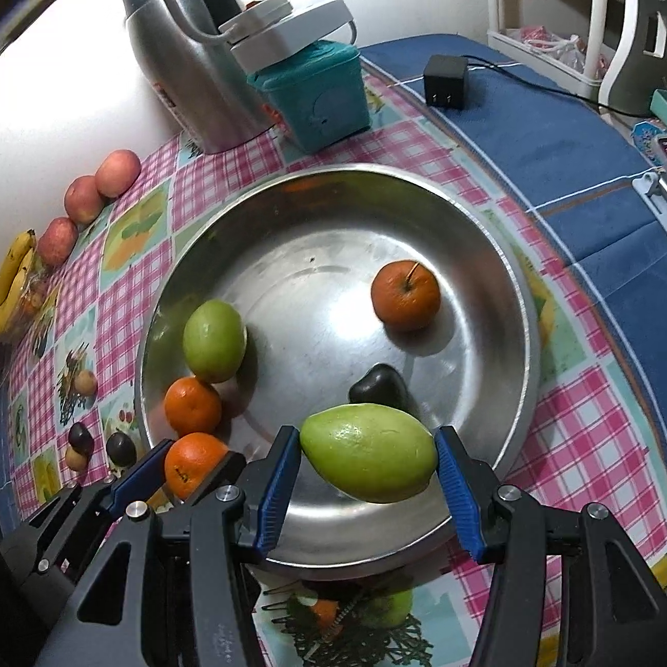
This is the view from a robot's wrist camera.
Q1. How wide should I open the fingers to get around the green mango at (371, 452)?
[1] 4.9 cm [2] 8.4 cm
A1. 1

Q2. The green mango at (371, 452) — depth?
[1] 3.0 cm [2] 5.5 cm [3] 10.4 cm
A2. 3

